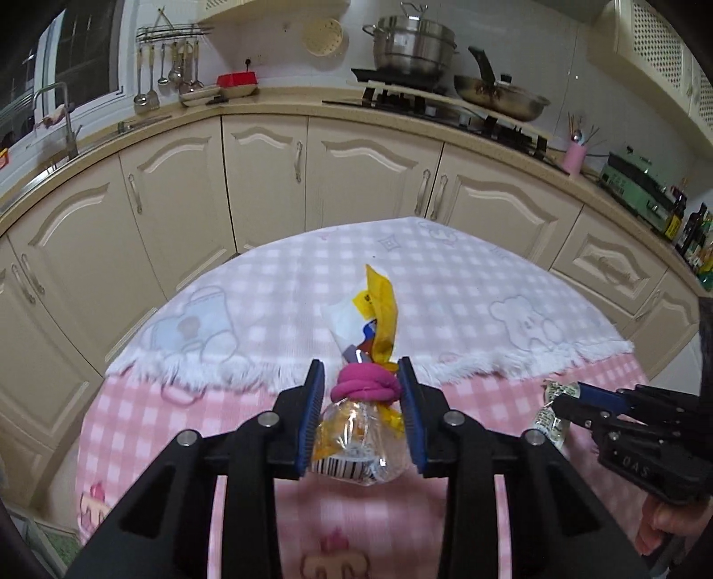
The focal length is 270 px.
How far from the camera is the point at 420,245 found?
295mm

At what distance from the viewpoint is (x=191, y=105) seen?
3.060 feet

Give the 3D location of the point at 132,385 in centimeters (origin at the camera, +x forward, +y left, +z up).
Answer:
(13.9, 16.3, -6.4)

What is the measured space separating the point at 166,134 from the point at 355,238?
2.769ft

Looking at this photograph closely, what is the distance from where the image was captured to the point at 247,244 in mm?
1160

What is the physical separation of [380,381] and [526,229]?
725 millimetres

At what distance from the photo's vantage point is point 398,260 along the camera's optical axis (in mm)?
270

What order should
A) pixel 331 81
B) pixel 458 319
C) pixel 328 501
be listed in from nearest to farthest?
pixel 328 501, pixel 458 319, pixel 331 81

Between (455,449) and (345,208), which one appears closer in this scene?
(455,449)

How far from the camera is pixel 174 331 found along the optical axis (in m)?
0.18

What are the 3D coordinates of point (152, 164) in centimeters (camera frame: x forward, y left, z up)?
(61.5, 66.6, 43.0)

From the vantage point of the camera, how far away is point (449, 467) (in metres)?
0.06

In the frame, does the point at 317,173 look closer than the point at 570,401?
No

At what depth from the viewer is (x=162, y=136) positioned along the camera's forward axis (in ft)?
1.96

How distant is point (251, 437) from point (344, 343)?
0.07 metres

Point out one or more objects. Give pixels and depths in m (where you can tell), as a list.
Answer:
- pink band [366,388]
- white checked cloth [290,285]: 0.229 m
- snack bag [357,439]: 0.090 m
- pink checked cloth [178,428]

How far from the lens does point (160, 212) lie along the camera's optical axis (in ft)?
2.41

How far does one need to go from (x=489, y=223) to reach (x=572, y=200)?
256 mm
